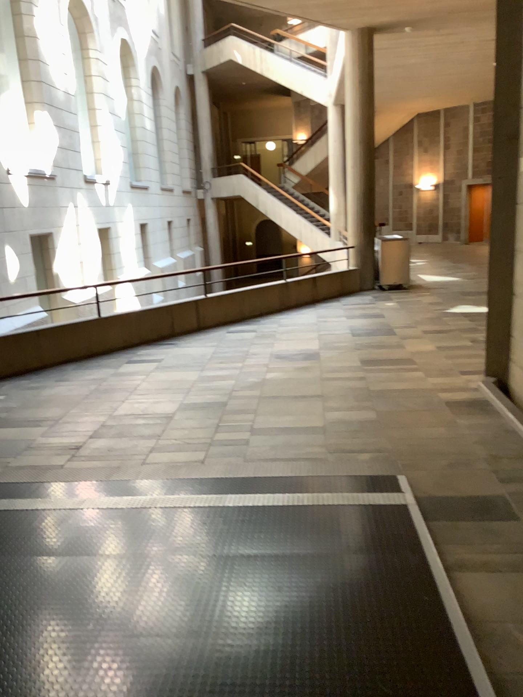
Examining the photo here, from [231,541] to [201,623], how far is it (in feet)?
2.19

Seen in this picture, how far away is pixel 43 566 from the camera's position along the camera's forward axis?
290 centimetres

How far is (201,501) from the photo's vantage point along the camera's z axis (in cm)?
354

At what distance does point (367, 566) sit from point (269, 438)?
1.87 m

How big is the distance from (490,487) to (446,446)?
1.97 ft

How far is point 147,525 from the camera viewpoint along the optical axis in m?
3.27

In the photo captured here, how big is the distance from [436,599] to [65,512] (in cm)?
220

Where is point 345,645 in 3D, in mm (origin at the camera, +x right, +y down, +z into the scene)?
(329, 1169, 2211)

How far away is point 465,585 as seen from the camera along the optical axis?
2.68 metres

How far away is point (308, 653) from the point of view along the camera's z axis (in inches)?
85.7

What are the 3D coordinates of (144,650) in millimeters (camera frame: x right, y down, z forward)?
(-449, 1200, 2230)

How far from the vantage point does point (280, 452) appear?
13.9ft

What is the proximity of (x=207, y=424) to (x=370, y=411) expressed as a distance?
1400 mm

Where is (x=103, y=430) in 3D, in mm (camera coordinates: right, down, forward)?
(-1329, 758, 4883)

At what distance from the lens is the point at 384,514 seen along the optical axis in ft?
10.6

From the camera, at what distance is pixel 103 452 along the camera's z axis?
4422mm

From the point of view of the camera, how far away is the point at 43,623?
2.42m
